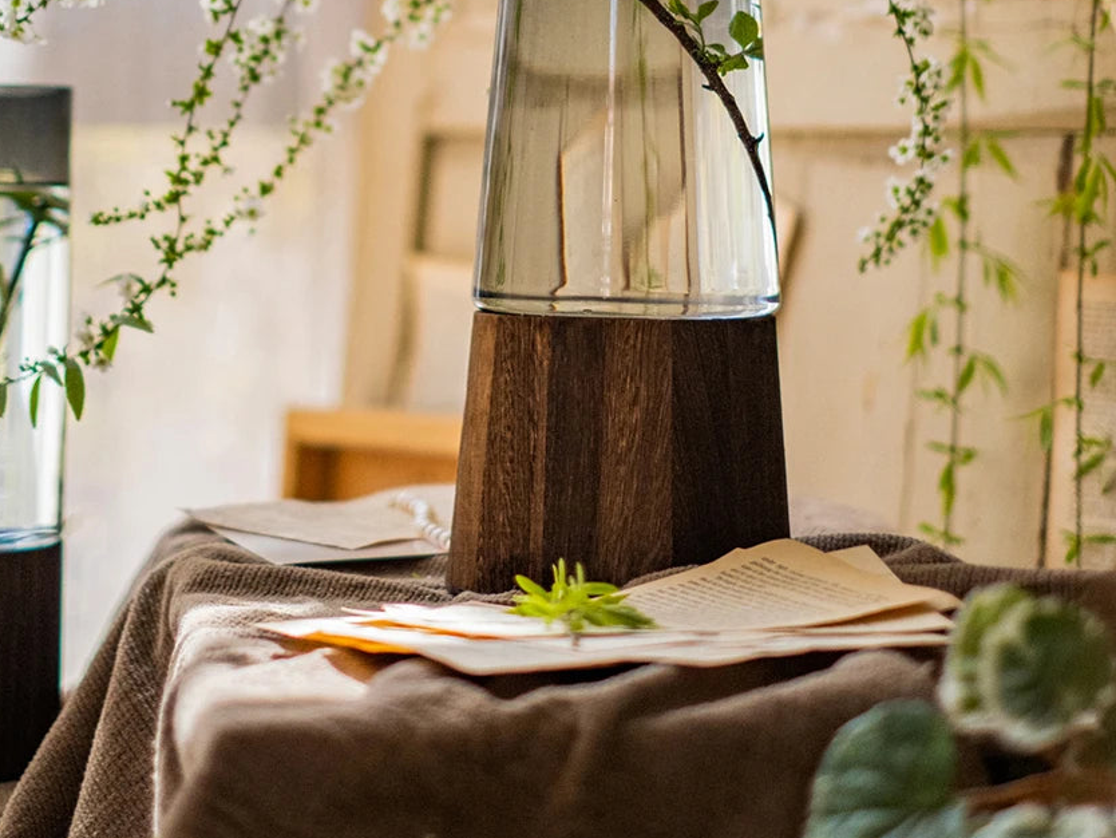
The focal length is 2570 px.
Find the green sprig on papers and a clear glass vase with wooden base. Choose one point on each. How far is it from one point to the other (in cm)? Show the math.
Green sprig on papers: pixel (577, 601), depth ≈ 94.5 cm
Clear glass vase with wooden base: pixel (625, 230), depth ≈ 102.9 cm
Offset across the image ≈ 13.7 cm
Depth offset = 102.9 - 94.5 = 8.4 cm
Straight-line distance = √(offset across the image² + depth offset²) = √(13.7² + 8.4²) = 16.1 cm
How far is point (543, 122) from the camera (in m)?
1.05
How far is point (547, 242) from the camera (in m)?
1.04
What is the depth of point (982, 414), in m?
1.41
